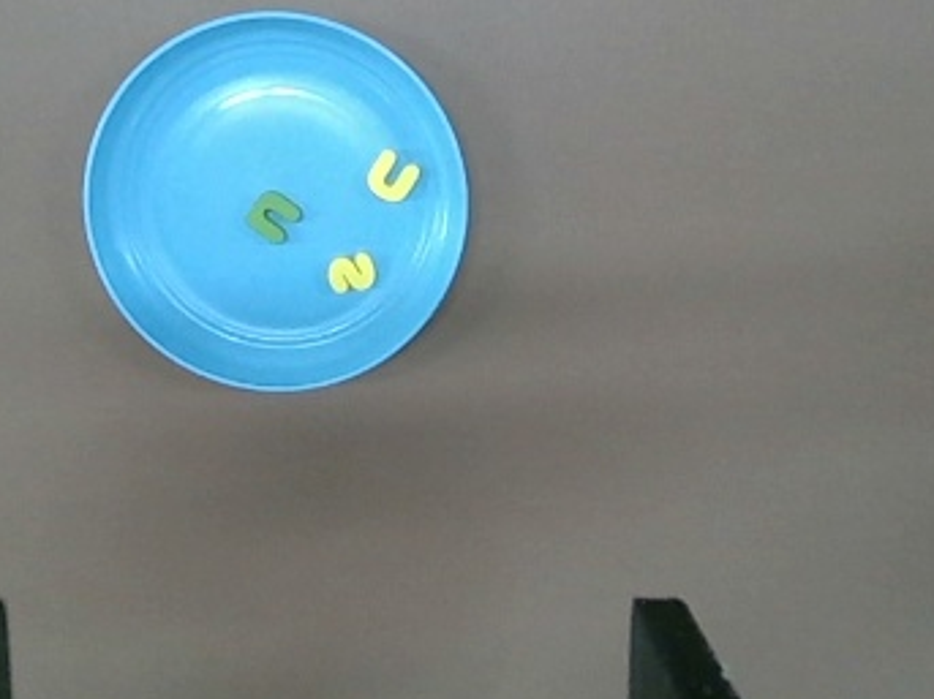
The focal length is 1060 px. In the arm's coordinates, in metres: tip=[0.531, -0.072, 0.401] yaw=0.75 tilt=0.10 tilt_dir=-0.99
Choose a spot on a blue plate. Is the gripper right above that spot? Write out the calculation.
Blue plate: pixel (276, 254)
Where the gripper would land: (382, 202)
Gap right in the picture ≈ -0.057 m
Gap up in the picture ≈ -0.027 m
Picture right, in the arm's axes = (cos(yaw), sin(yaw)) = (cos(0.75), sin(0.75)) = (0.732, 0.682)
Picture up, in the arm's axes = (-sin(yaw), cos(yaw)) = (-0.682, 0.732)
Move = gap right × picture right + gap up × picture up = -0.057 × (0.732, 0.682) + (-0.027) × (-0.682, 0.732) = (-0.023, -0.059) m
Target = tip + move = (0.531, -0.072) + (-0.023, -0.059) = (0.508, -0.131) m
Length of the move = √((-0.023)² + (-0.059)²) = 0.063 m
Lined up (within 0.02 m)? 0.063 ≥ 0.02, so no
